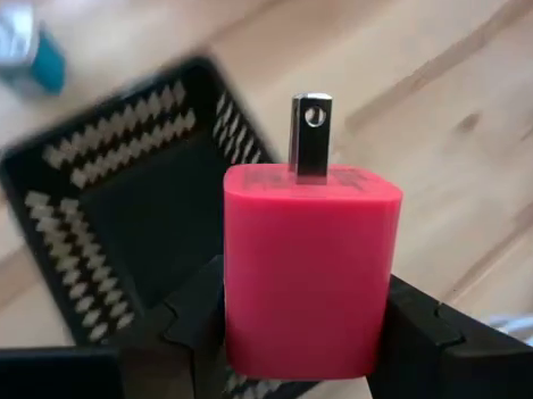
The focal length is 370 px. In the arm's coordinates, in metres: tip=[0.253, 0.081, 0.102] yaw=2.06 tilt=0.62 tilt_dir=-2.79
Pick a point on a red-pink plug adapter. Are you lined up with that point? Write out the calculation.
Red-pink plug adapter: at (311, 273)
Where the gripper would land if lowered straight down: (291, 273)
Gap right in the image ~ -0.003 m
Gap up in the image ~ -0.003 m
Image right, in the arm's axes = (cos(yaw), sin(yaw)) = (cos(2.06), sin(2.06)) = (-0.470, 0.883)
Image up, in the arm's axes = (-sin(yaw), cos(yaw)) = (-0.883, -0.470)
Move = gap right * image right + gap up * image up = -0.003 * (-0.470, 0.883) + (-0.003) * (-0.883, -0.470) = (0.004, -0.001) m
New position = tip + move = (0.253, 0.081) + (0.004, -0.001) = (0.257, 0.080) m
Distance to move = sqrt(0.004**2 + (-0.001)**2) = 0.004 m
Lined up (within 0.02 m)? 0.004 < 0.02, so yes
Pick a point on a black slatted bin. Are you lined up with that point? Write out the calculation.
Black slatted bin: at (134, 216)
Where the gripper would land if lowered straight down: (291, 273)
Gap right in the image ~ -0.081 m
Gap up in the image ~ 0.051 m
Image right, in the arm's axes = (cos(yaw), sin(yaw)) = (cos(2.06), sin(2.06)) = (-0.470, 0.883)
Image up, in the arm's axes = (-sin(yaw), cos(yaw)) = (-0.883, -0.470)
Move = gap right * image right + gap up * image up = -0.081 * (-0.470, 0.883) + 0.051 * (-0.883, -0.470) = (-0.007, -0.095) m
New position = tip + move = (0.253, 0.081) + (-0.007, -0.095) = (0.246, -0.014) m
Distance to move = sqrt((-0.007)**2 + (-0.095)**2) = 0.095 m
Lined up (within 0.02 m)? 0.095 >= 0.02, so no
